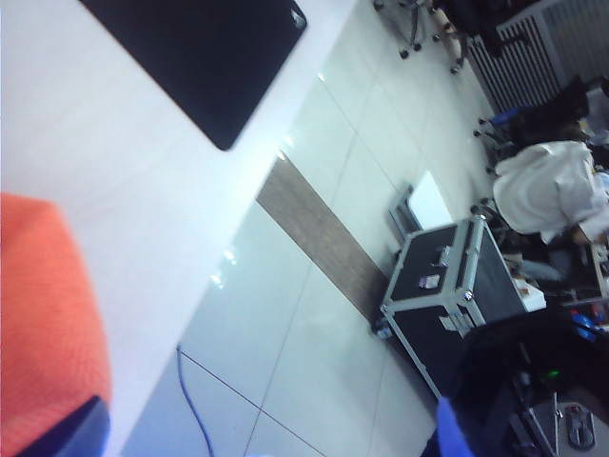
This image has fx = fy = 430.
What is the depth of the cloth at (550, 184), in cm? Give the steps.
Physical size ≈ 75.8 cm
Endpoints: (548, 143), (554, 235)
Size in pixels = √((554 − 548)² + (235 − 143)²) = 92 px
Depth = focal length × physical size ÷ size in pixels = 430 × 75.8 ÷ 92 = 354.3 cm
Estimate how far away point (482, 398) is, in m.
0.458
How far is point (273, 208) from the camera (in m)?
1.753
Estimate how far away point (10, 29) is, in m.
0.300
